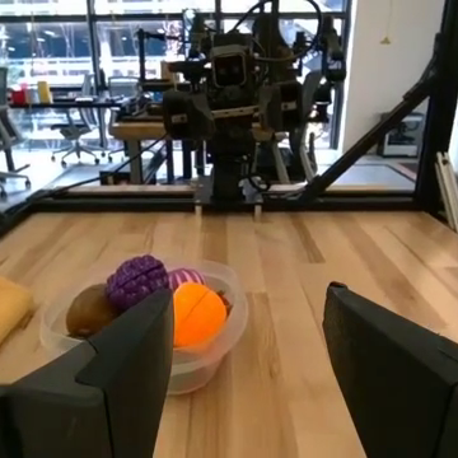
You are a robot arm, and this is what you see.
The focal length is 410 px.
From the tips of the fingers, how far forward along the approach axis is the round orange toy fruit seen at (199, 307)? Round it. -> I'd say 0.18 meters.
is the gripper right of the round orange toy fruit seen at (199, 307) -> yes
